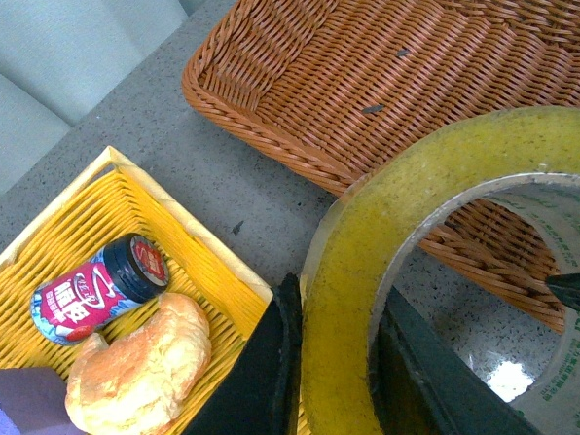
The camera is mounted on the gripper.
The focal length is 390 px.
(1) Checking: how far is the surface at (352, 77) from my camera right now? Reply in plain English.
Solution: The camera is separated from the surface at (352, 77) by 314 mm.
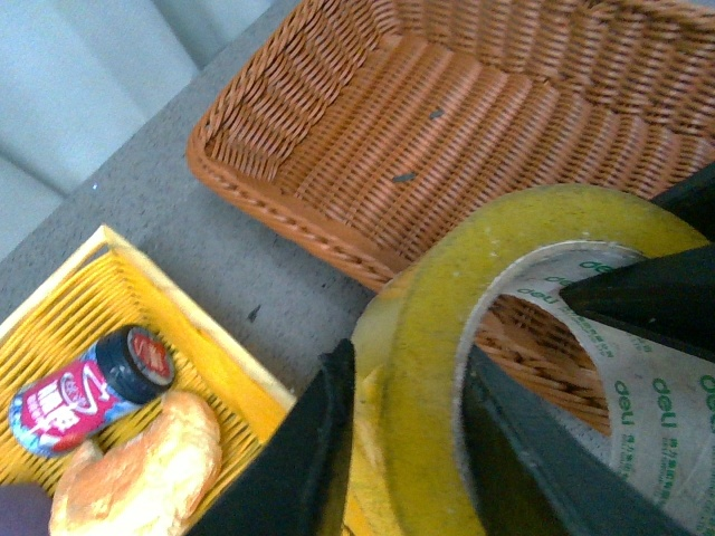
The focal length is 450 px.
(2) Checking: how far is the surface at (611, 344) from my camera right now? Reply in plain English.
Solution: The camera is separated from the surface at (611, 344) by 138 mm.
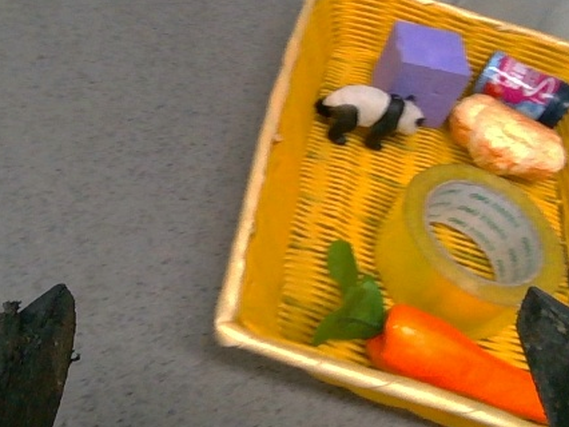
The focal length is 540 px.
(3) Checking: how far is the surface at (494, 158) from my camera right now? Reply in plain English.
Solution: The camera is separated from the surface at (494, 158) by 432 mm.
